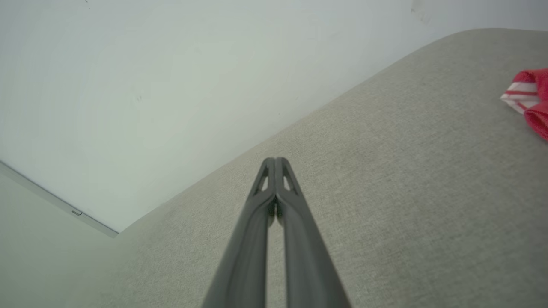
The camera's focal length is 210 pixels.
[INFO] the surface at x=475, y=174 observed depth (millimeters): 167
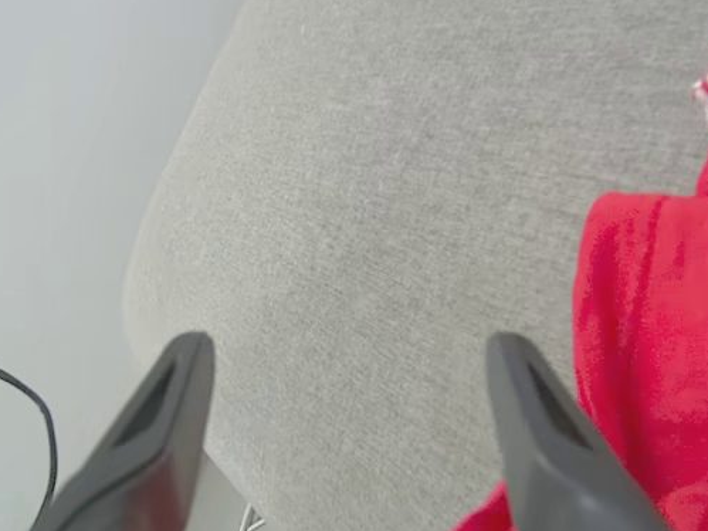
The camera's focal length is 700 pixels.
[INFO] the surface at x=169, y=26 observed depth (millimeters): 726
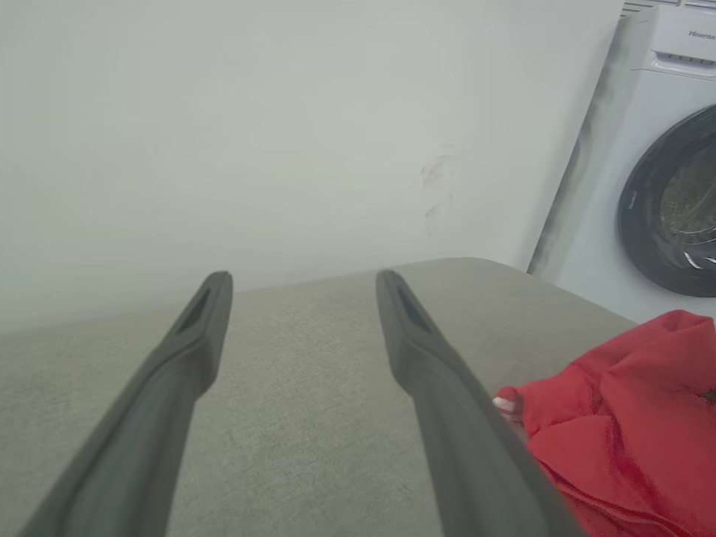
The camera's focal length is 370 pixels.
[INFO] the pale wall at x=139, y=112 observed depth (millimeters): 436
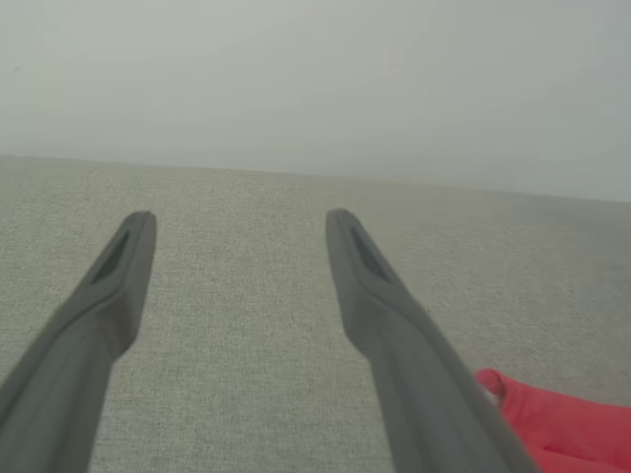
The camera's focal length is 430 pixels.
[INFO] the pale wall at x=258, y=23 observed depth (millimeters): 559
